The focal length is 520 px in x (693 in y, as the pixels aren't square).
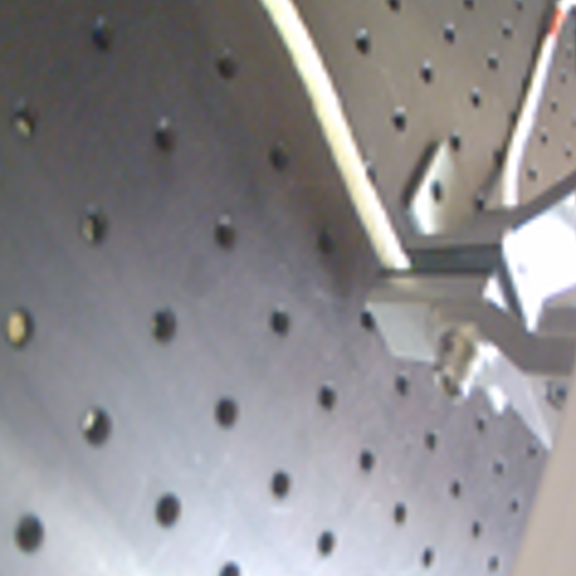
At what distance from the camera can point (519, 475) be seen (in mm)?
220

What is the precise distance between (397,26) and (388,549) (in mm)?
136

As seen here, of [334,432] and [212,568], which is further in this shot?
[334,432]

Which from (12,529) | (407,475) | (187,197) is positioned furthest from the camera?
(407,475)

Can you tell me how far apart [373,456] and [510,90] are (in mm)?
147

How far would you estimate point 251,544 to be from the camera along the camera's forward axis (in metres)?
0.13

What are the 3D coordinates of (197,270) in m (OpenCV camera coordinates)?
(-0.022, -0.003, 0.125)

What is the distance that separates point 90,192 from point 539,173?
21.5 cm

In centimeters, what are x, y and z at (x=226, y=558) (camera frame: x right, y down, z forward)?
(-1.6, 5.2, 12.7)

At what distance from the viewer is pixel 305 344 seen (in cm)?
14.4

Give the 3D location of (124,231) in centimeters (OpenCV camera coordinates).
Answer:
(-3.7, -1.0, 11.4)

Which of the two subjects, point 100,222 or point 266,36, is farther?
point 266,36

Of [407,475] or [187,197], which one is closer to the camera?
[187,197]

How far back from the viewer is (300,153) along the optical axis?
145mm

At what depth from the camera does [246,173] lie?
0.440ft

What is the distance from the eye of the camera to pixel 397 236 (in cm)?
16.9

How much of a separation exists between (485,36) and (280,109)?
124 millimetres

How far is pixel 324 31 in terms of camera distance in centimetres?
15.2

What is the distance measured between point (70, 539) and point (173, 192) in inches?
2.55

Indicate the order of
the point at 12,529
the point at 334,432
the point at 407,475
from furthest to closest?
the point at 407,475
the point at 334,432
the point at 12,529

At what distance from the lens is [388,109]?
0.17 metres

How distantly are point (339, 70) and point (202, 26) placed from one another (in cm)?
4.8

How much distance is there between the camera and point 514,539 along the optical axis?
0.22 m
